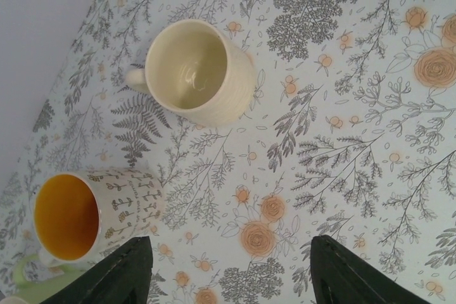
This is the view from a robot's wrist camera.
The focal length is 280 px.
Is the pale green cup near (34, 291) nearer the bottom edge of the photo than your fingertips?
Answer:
yes
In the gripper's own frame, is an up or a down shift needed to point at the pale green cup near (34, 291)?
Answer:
down
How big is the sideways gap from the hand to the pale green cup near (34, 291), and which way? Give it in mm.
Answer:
227 mm to the left
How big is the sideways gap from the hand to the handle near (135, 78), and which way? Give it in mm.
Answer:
100 mm to the left
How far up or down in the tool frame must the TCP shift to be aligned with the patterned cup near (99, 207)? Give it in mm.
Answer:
81 mm down
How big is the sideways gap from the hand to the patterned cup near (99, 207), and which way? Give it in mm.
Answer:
118 mm to the left
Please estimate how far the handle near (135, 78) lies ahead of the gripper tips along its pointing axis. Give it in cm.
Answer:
22.4 cm
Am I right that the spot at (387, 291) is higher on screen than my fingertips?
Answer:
no
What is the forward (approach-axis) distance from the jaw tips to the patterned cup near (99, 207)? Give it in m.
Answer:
0.132 m
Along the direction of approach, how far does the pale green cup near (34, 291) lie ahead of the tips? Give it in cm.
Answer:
14.4 cm
